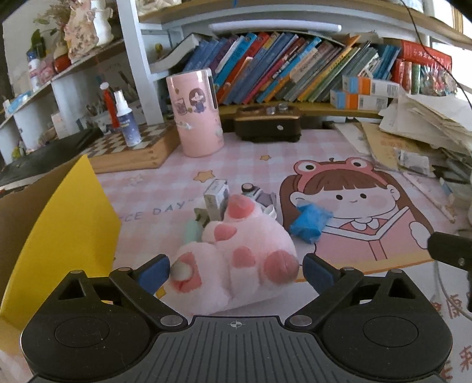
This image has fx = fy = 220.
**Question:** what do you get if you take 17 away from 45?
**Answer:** taking 17 away from 45 leaves 28.

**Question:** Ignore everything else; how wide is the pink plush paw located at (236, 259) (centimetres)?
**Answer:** 1.4

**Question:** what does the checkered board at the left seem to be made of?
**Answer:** wood, by the look of it

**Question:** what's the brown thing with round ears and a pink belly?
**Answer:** it's a picture of a cartoon bear on the desktop.

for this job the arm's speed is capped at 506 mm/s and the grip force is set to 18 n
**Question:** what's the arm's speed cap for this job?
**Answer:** 506 mm/s

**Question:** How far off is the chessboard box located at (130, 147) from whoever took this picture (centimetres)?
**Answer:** 39.6

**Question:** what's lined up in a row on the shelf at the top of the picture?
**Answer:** a row of books

